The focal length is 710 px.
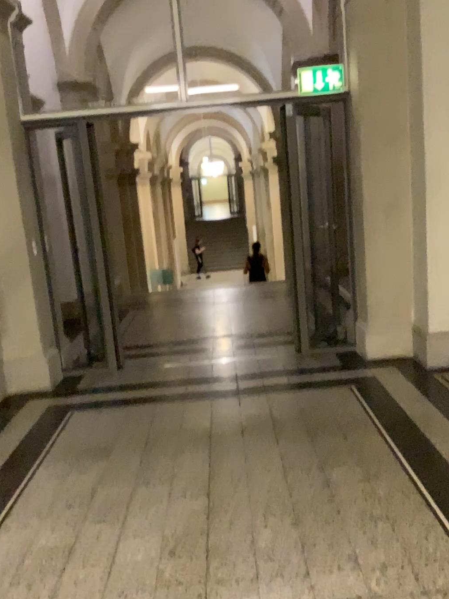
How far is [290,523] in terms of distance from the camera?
3.15m

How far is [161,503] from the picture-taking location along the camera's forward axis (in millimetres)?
3488

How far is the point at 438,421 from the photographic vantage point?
14.2ft

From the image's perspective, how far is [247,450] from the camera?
4.11 m

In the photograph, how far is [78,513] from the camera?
11.3 feet

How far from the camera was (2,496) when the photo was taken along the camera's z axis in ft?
12.2

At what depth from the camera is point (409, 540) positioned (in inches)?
114

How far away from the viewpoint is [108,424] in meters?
4.82
